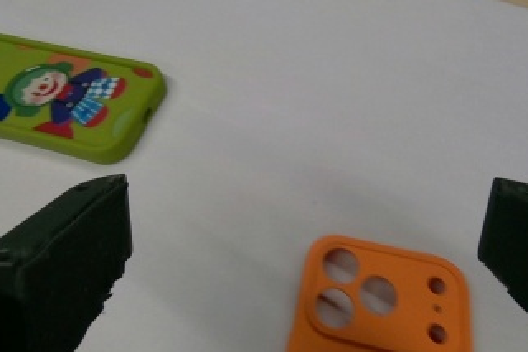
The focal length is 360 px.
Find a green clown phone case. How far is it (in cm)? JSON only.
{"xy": [66, 99], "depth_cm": 22.4}
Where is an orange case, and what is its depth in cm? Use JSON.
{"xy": [381, 308], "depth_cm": 16.3}
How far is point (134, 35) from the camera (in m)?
0.275
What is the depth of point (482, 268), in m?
0.175
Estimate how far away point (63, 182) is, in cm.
20.5
